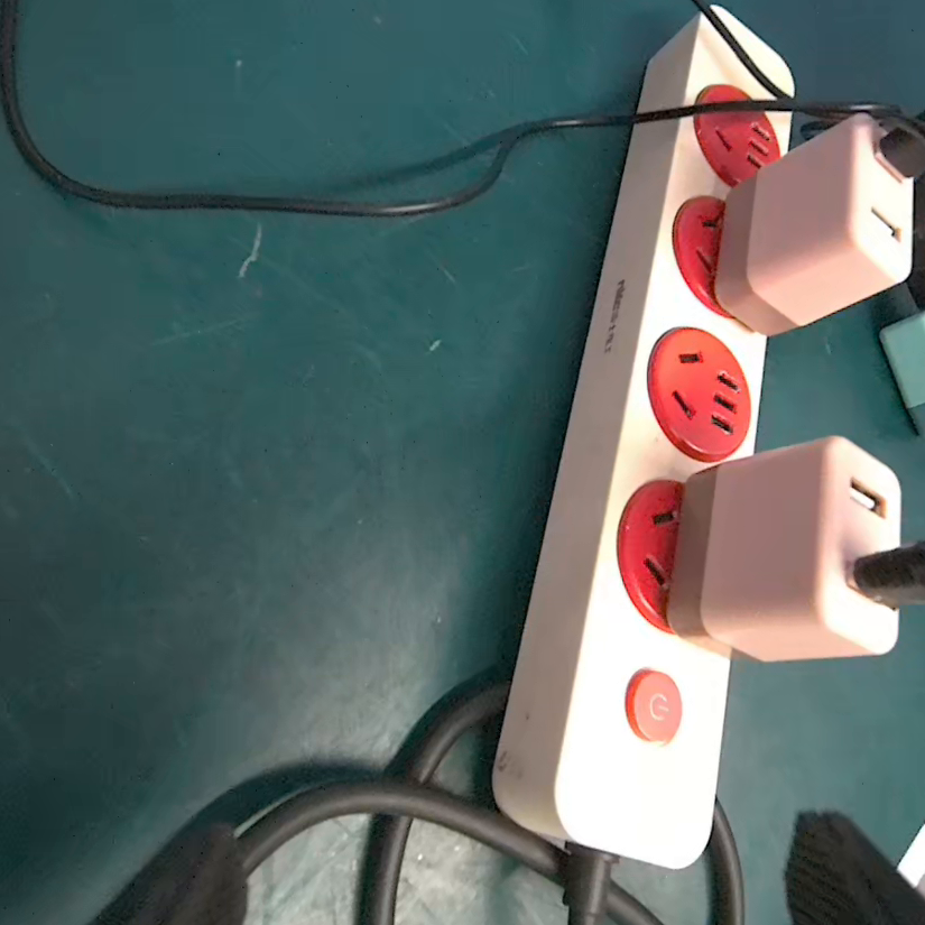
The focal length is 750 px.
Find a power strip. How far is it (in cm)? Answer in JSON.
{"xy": [617, 693], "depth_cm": 17.4}
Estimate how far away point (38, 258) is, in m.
0.164
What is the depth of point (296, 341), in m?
0.187
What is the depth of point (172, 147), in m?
0.182
